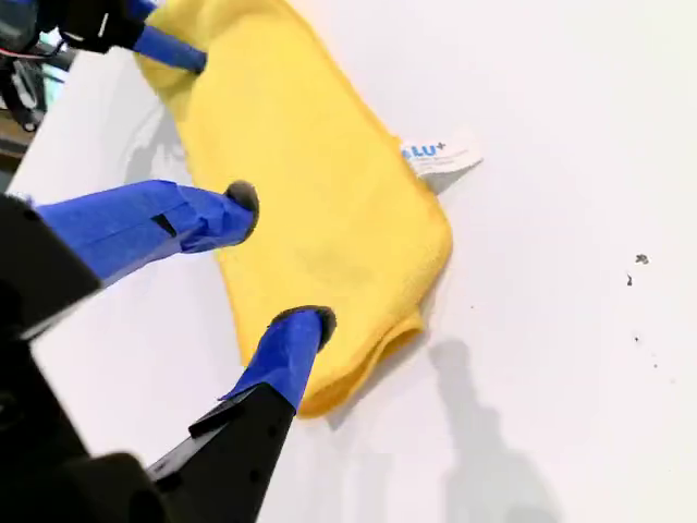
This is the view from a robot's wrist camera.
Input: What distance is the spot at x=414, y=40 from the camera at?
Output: Around 27.3 cm.
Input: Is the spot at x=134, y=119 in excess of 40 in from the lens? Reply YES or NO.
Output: NO
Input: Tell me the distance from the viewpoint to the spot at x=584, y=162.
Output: 20.9 cm.
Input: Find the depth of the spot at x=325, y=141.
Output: About 29.8 cm from the camera.
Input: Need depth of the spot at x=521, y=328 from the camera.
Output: Depth: 21.5 cm.
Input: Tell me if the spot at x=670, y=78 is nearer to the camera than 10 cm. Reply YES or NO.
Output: NO
